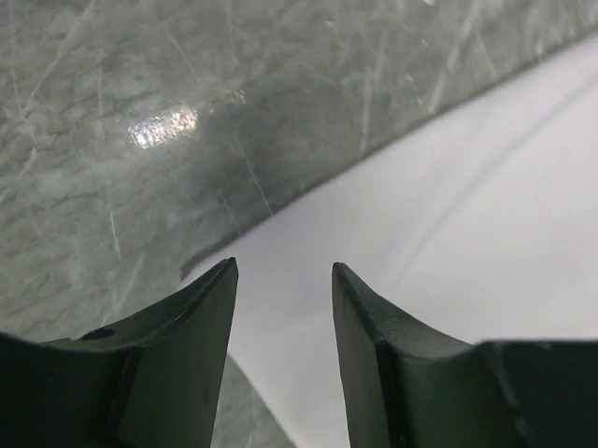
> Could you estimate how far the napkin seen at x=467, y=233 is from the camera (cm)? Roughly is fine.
27 cm
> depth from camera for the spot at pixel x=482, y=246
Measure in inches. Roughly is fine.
11 in
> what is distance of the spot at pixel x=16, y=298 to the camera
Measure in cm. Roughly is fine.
22 cm
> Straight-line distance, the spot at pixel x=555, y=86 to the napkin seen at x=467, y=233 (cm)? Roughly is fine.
12 cm
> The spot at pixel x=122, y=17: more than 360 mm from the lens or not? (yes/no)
no
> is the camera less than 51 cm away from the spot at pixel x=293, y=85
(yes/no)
yes
